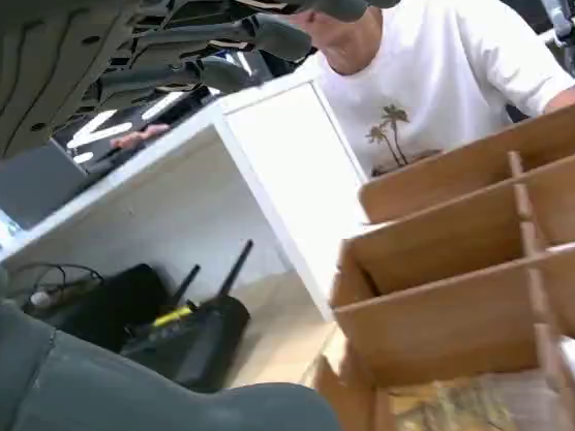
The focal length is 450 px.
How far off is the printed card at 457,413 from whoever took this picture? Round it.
Approximately 20 cm.
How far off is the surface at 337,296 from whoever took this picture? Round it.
Approximately 24 cm.
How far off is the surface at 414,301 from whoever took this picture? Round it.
Approximately 21 cm.
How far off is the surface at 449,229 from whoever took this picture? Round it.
Approximately 23 cm.
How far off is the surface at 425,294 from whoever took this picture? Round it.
Approximately 20 cm.
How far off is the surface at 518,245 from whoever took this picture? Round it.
Approximately 22 cm.
